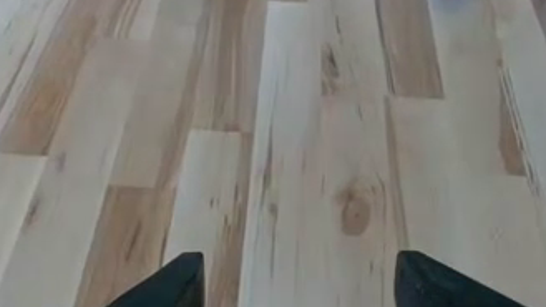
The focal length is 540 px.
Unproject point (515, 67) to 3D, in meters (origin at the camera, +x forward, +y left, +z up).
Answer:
(0.410, -0.180, 0.064)

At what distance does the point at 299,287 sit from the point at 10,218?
0.573ft

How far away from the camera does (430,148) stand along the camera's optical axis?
357 mm

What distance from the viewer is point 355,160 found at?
349mm

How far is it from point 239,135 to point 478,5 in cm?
24.1

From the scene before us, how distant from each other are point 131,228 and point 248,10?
21.4cm

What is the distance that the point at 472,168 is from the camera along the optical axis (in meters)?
0.348

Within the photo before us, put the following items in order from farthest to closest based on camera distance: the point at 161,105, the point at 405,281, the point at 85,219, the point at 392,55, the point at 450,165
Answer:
the point at 392,55 → the point at 161,105 → the point at 450,165 → the point at 85,219 → the point at 405,281

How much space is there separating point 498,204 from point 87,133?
266mm

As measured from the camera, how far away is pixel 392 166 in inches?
13.66

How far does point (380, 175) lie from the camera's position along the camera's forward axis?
0.342 metres

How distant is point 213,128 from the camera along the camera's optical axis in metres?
0.361

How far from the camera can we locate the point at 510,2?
460 mm

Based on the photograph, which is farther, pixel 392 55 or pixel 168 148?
pixel 392 55

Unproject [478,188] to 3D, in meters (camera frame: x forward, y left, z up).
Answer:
(0.338, -0.128, -0.022)

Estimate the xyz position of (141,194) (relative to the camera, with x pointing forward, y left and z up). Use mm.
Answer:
(325, 80, -26)

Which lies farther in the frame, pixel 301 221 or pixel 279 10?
pixel 279 10

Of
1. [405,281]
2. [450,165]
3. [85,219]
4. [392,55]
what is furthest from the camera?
[392,55]

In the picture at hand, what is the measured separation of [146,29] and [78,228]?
18.1 centimetres

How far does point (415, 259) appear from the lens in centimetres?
10.2

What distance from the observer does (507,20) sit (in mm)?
445

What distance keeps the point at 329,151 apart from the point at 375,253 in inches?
3.02

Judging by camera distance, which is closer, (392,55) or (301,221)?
(301,221)
